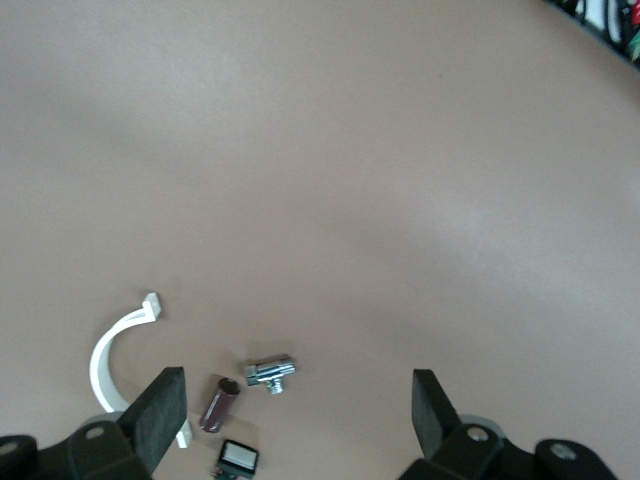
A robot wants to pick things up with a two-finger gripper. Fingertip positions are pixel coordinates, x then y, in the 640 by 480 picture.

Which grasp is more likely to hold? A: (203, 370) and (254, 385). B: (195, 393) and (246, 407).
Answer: B

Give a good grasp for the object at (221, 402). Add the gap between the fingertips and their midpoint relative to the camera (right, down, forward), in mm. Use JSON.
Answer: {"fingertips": [[202, 394], [238, 409]], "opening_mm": 48, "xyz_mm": [-128, 197, 483]}

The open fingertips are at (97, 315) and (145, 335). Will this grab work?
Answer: Yes

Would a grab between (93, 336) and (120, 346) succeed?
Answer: Yes

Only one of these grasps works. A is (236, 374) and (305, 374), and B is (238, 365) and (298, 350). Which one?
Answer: A

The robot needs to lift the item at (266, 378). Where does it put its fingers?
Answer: [[241, 375], [301, 362]]

